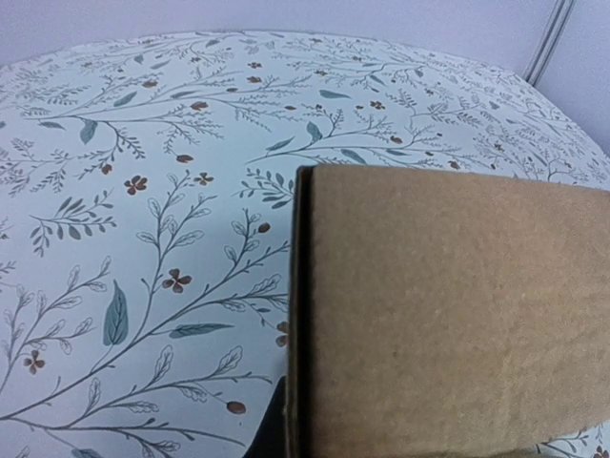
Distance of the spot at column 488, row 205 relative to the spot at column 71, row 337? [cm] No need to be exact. 17
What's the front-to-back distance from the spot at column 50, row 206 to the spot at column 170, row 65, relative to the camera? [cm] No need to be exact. 14
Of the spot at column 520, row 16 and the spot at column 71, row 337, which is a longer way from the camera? spot at column 520, row 16
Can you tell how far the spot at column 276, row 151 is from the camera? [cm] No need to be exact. 23
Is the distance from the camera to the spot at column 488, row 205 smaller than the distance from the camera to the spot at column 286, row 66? yes
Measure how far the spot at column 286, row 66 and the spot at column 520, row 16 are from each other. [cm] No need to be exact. 55
